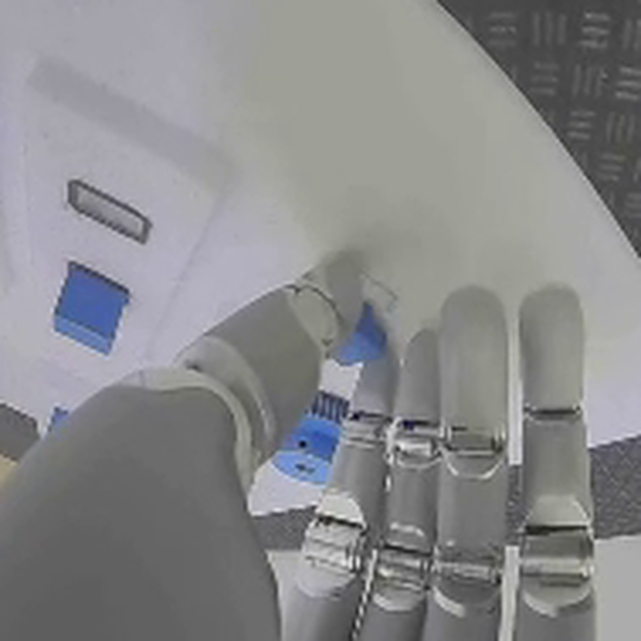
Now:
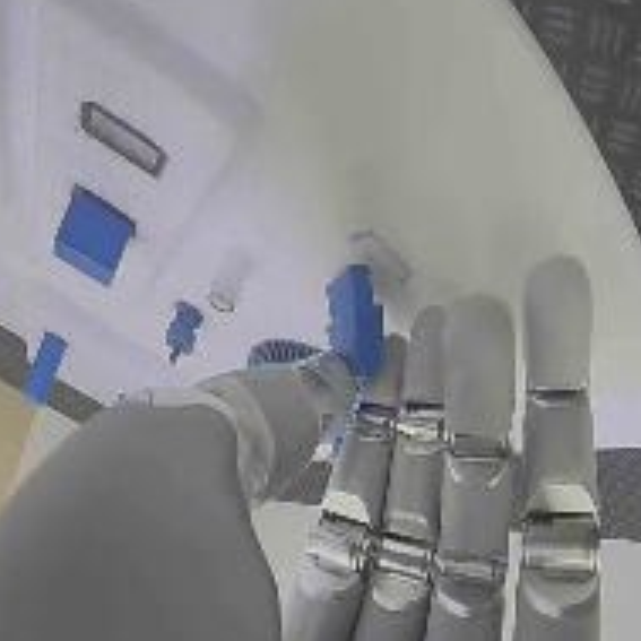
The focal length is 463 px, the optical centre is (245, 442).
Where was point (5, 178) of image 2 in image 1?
[3, 262]
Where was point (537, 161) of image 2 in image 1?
[502, 168]
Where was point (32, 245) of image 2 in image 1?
[34, 325]
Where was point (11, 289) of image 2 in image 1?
[18, 370]
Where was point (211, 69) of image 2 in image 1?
[185, 135]
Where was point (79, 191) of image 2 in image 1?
[73, 267]
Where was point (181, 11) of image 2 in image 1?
[151, 85]
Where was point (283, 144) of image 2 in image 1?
[260, 196]
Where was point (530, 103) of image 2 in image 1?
[487, 114]
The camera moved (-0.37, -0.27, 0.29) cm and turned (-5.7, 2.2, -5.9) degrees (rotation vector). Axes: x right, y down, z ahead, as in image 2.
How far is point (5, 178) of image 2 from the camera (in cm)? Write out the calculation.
In image 1: (3, 262)
Lens distortion: too large to triangulate
Estimated depth ≈ 14.4 cm
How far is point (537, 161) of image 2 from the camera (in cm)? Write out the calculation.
In image 1: (502, 168)
Lens distortion: too large to triangulate
Estimated depth ≈ 7.8 cm
